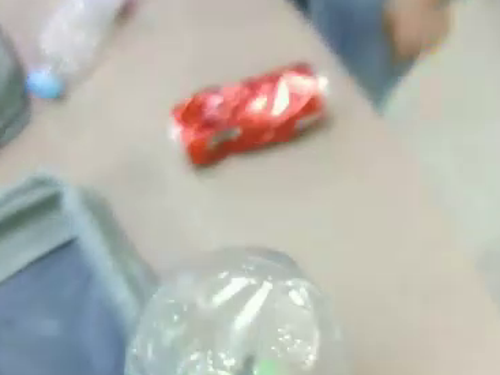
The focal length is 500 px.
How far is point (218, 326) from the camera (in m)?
0.102
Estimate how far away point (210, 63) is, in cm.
43.8
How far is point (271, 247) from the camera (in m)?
0.403
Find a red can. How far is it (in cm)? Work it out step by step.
Pixel: (254, 113)
Edges: (176, 136), (323, 91)
Size in the image = √((323 − 176)² + (136 − 91)²) = 154 px
Physical size ≈ 12.2 cm
Distance from the camera = focal length × physical size / size in the image = 500 × 12.2 / 154 = 39.6 cm
